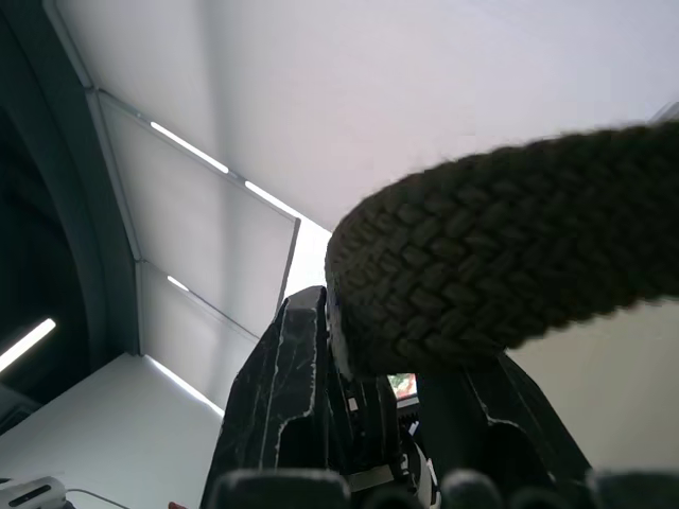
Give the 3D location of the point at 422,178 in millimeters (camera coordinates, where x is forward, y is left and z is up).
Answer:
(67, -13, 12)

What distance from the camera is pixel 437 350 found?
65mm

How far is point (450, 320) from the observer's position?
0.06 m

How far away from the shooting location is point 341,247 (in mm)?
76

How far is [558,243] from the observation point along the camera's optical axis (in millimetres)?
62

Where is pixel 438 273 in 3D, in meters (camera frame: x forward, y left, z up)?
(0.063, -0.015, -0.003)

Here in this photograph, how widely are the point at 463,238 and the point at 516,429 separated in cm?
2.9

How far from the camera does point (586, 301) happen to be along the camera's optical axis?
6.3 cm

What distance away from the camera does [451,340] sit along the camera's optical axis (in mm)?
64

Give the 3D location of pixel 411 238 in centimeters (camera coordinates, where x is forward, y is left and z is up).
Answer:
(6.4, -1.1, 0.3)

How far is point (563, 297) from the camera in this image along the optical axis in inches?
2.48

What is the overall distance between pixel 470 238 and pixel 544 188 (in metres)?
0.01

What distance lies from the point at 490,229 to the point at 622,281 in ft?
0.07

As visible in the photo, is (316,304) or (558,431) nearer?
(558,431)

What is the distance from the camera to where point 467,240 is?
6.2cm

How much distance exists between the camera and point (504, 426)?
6.0cm
